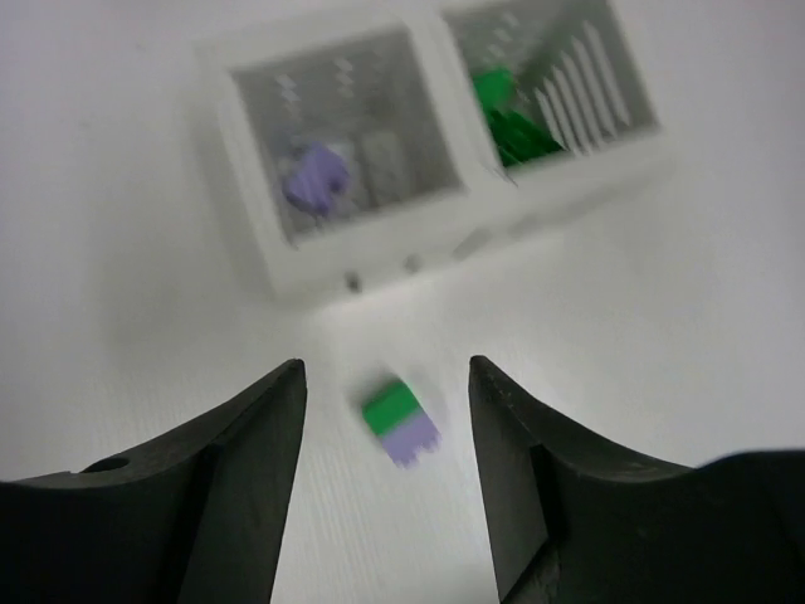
Query: Is the small purple brick near (320, 176) to the right or left of the gripper in the image?
Result: Left
Query: Could you work out how the green brick near (393, 405) must move to reach the small purple brick near (320, 176), in terms of the camera's left/right, up/down and forward/back? A rough figure will do.
Result: Left 4 centimeters; up 13 centimeters; back 2 centimeters
